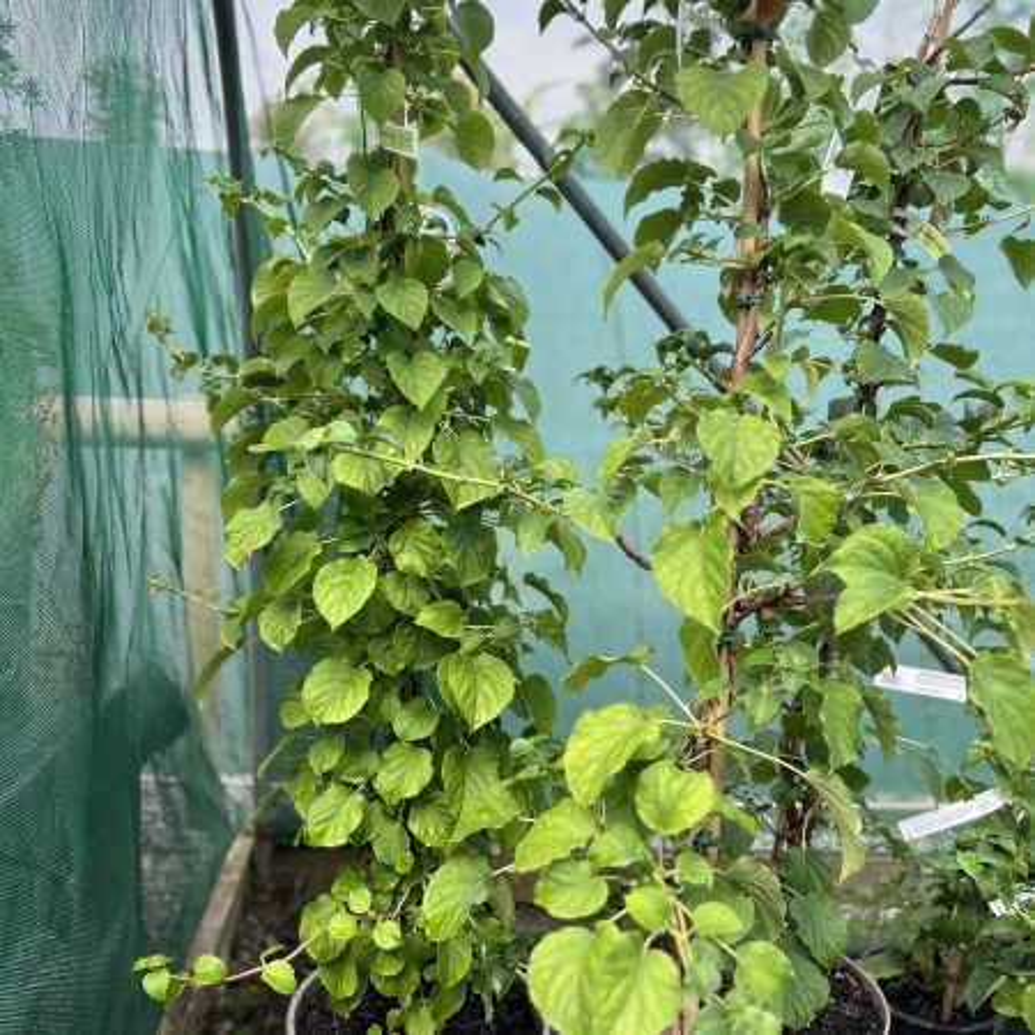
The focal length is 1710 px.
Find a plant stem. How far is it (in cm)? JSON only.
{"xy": [734, 378], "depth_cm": 172.1}
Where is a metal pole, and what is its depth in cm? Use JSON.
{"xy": [608, 238], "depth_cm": 243.1}
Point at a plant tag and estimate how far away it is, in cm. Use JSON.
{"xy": [951, 815], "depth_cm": 200.2}
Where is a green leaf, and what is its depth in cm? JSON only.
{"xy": [695, 569], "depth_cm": 152.8}
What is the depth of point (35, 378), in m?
1.688
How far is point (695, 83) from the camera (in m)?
1.572
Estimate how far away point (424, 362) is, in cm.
185.0
